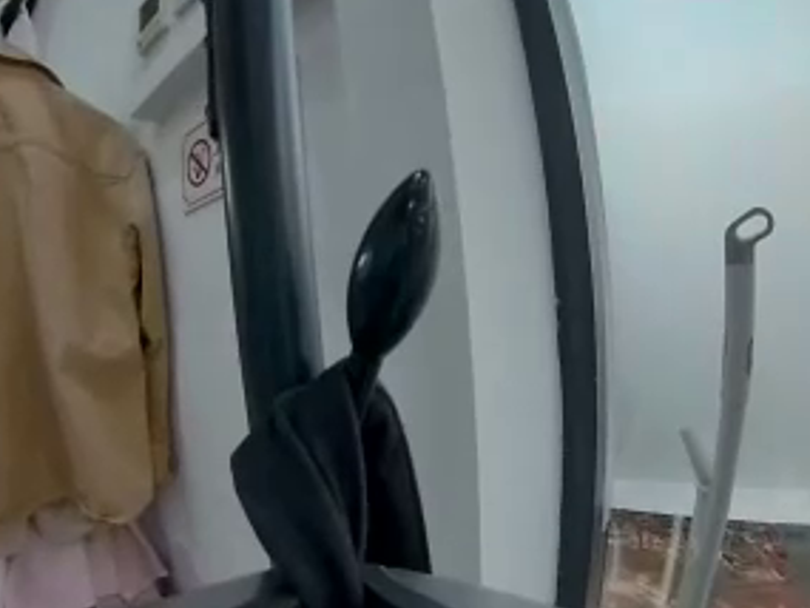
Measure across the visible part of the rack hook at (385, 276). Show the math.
Real size ~ 2.1 cm
Opposite edges: (354, 263), (427, 294)
Apparent size = sqrt((427 - 354)**2 + (294 - 263)**2) = 79 px
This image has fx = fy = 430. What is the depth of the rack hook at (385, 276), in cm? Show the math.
Depth = focal length * real size / apparent size = 430 * 2.1 / 79 = 11.4 cm
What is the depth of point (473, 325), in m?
0.32
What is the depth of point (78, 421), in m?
0.56
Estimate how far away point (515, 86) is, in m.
0.42
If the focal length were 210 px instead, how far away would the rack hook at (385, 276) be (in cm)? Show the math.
Depth = focal length * real size / apparent size = 210 * 2.1 / 79 = 5.6 cm
